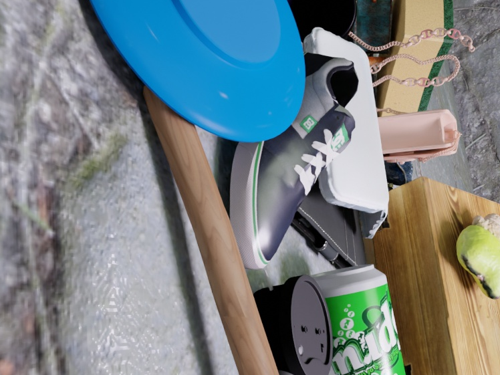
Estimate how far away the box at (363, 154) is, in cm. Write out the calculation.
Opposite edges: (338, 35), (366, 238)
Real size ≈ 23.4 cm
Size in pixels = √((366 - 338)² + (238 - 35)²) = 205 px
Focal length ≈ 610 px
Depth = focal length · real size / size in pixels = 610 · 23.4 / 205 = 69.6 cm
